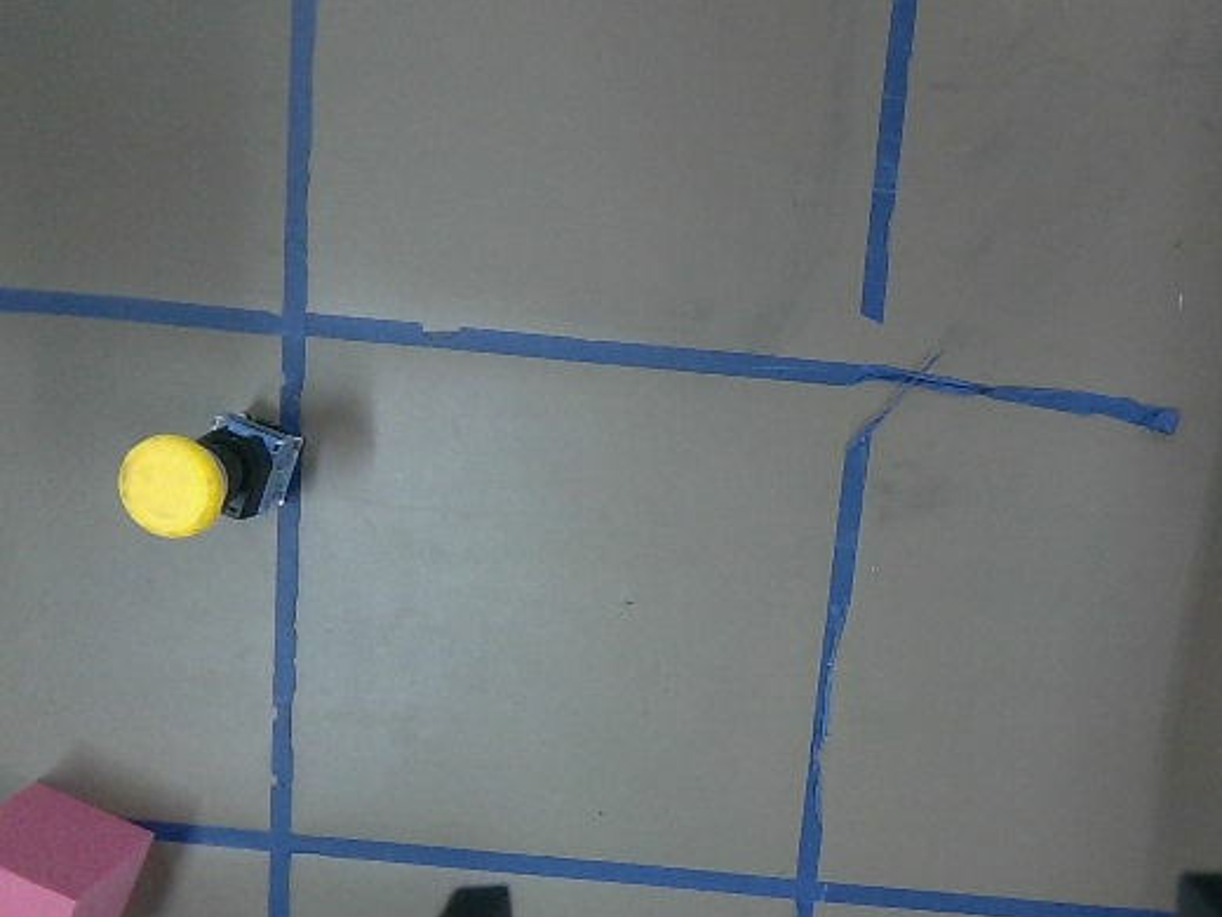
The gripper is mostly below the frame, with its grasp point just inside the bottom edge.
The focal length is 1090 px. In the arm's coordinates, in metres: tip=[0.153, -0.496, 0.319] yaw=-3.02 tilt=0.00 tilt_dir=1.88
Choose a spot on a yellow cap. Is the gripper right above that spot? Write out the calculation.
Yellow cap: pixel (175, 485)
Where the gripper would land: (790, 565)
Offset right in the image ≈ -0.223 m
Offset up in the image ≈ 0.047 m
Image right, in the arm's axes = (cos(yaw), sin(yaw)) = (cos(-3.02), sin(-3.02)) = (-0.993, -0.121)
Image up, in the arm's axes = (-sin(yaw), cos(yaw)) = (0.121, -0.993)
Move = offset right · image right + offset up · image up = -0.223 · (-0.993, -0.121) + 0.047 · (0.121, -0.993) = (0.227, -0.020) m
Goal = tip + move = (0.153, -0.496) + (0.227, -0.020) = (0.380, -0.516) m
Distance to move = √(0.227² + (-0.020)²) = 0.228 m
Lined up (within 0.02 m)? 0.228 ≥ 0.02, so no
